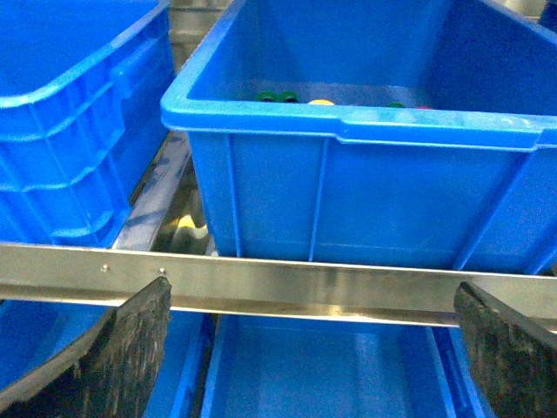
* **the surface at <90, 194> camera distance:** 30.2 cm
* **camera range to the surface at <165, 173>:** 40.2 cm
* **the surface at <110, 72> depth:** 31.0 cm
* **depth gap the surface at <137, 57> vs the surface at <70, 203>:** 6.1 cm
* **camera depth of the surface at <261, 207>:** 27.6 cm
